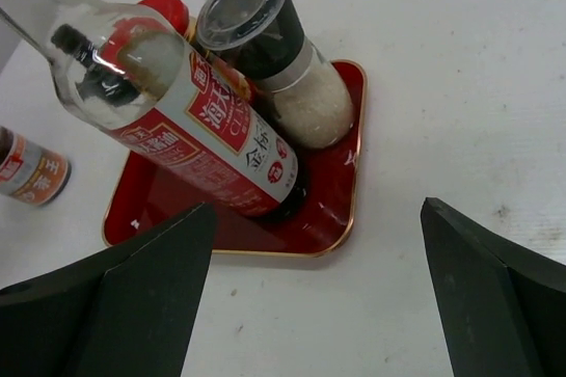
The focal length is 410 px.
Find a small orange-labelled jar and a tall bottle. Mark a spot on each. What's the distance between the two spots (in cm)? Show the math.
Small orange-labelled jar: at (29, 169), depth ≈ 40.8 cm
Tall bottle: at (173, 116), depth ≈ 20.0 cm
Offset in the image plane ≈ 23.0 cm
Depth offset = 40.8 − 20.0 = 20.8 cm
Distance = √(offset in the image plane² + depth offset²) = √(23.0² + 20.8²) = 31.0 cm
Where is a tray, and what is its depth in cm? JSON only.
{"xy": [327, 199], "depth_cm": 30.9}
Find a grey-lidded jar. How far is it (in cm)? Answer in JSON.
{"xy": [271, 59], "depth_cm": 24.6}
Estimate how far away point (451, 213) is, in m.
0.124
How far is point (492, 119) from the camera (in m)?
0.292
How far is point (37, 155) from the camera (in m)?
0.417
